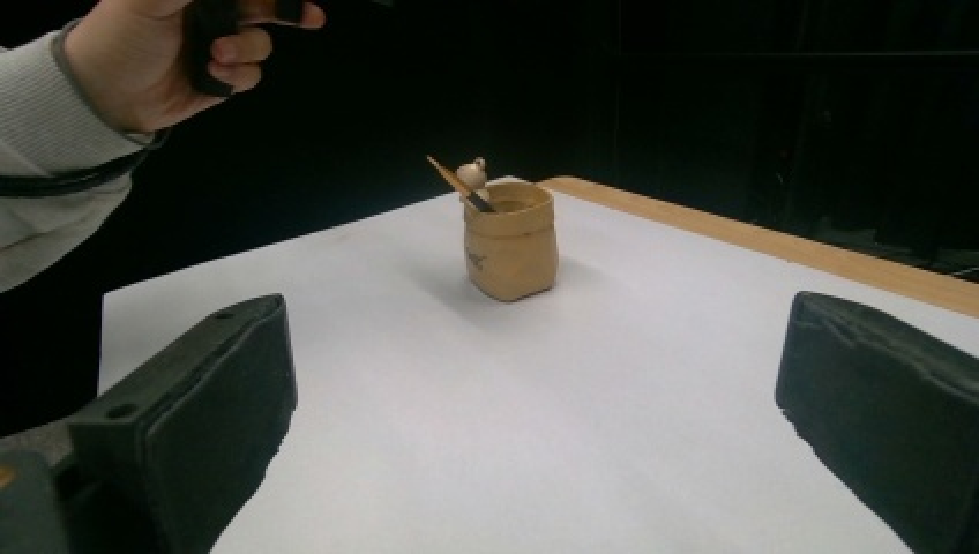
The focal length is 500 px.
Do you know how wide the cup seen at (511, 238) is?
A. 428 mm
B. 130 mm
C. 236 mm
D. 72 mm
D
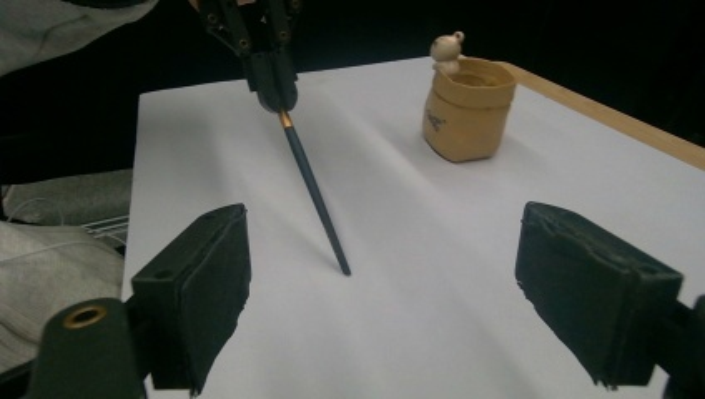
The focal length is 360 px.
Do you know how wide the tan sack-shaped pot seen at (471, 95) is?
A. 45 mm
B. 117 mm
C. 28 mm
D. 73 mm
D
